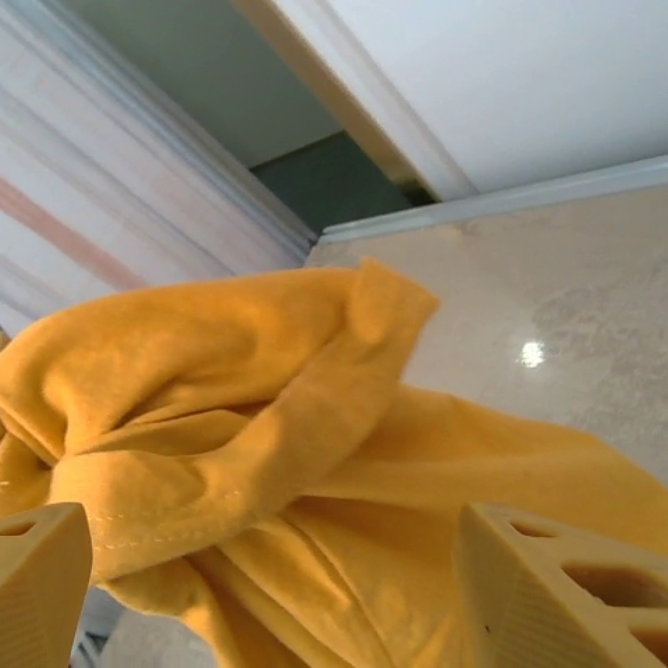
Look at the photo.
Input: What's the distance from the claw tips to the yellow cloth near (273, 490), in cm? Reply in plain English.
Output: My estimate: 3.2cm.
